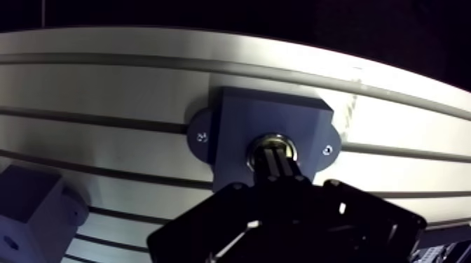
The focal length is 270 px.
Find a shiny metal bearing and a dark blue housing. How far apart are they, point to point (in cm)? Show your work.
Shiny metal bearing: pixel (273, 142), depth: about 17.5 cm
Dark blue housing: pixel (231, 129), depth: about 17.6 cm
Gap across the image: about 2.9 cm
Depth gap = 17.6 - 17.5 = 0.1 cm
Distance = sqrt(gap across the image^2 + depth gap^2) = sqrt(2.9^2 + 0.1^2) = 2.9 cm
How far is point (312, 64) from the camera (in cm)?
17.9
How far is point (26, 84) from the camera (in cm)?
18.3
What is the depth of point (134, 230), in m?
0.251
